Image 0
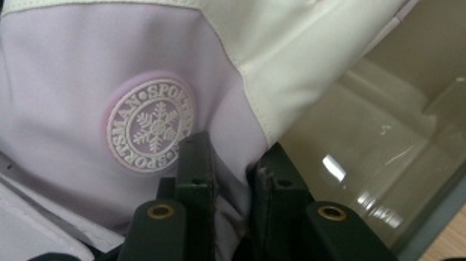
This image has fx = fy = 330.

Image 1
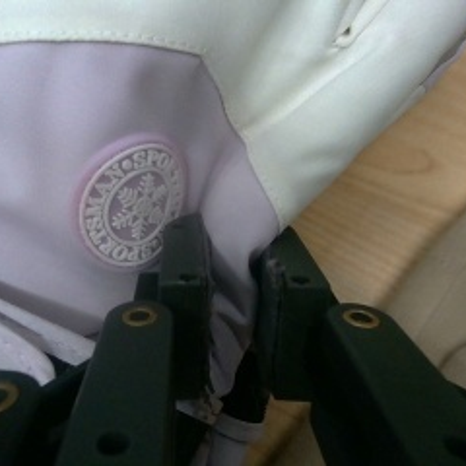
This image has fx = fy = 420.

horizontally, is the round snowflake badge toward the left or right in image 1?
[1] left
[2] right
1
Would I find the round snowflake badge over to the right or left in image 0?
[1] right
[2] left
2
